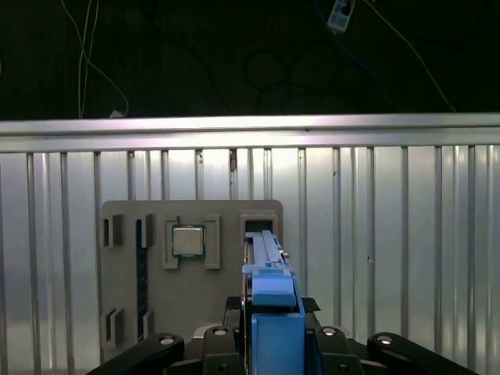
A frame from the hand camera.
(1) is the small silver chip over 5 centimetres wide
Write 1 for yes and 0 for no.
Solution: 0
